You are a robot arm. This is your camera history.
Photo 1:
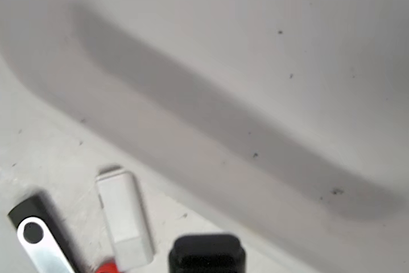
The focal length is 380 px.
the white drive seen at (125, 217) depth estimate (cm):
21
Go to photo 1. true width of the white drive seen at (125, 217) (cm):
2
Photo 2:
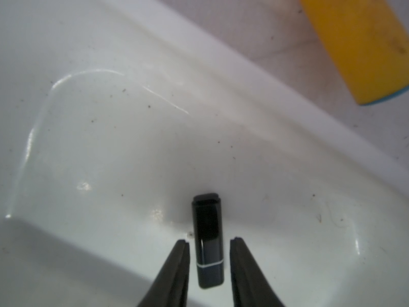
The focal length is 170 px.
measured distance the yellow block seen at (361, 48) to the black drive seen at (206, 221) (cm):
11
